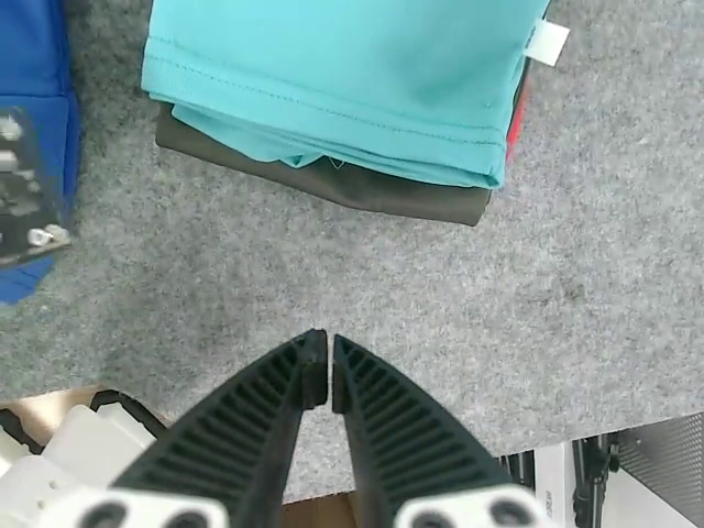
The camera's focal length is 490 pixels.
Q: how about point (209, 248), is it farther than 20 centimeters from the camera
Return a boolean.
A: True
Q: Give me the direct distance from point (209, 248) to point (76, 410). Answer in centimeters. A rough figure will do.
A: 10 centimeters
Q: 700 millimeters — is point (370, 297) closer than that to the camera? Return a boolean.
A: True
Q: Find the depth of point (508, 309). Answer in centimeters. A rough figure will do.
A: 29 centimeters
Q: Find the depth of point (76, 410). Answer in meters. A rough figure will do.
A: 0.24 meters
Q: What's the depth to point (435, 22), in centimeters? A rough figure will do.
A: 19 centimeters
